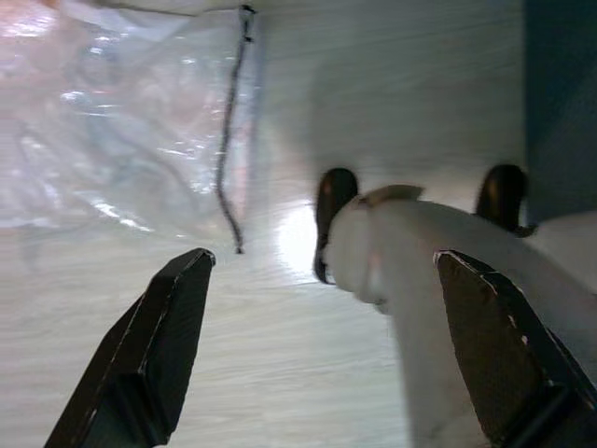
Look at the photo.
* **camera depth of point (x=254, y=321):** 0.645 m
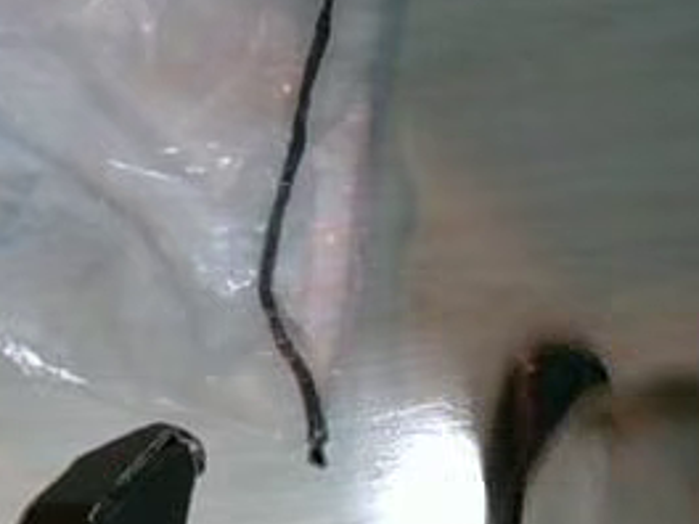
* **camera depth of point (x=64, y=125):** 0.554 m
